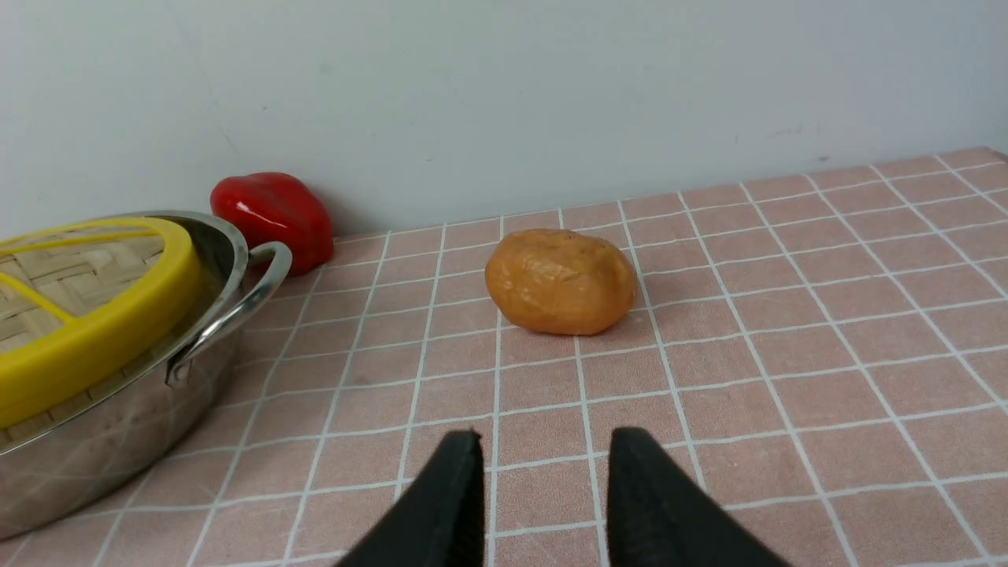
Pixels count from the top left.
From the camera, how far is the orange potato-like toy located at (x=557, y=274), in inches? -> Somewhere near 16.1in.
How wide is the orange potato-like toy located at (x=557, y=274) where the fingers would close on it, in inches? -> Maybe 2.5in.
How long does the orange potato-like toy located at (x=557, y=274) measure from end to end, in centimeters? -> Roughly 9.2cm.
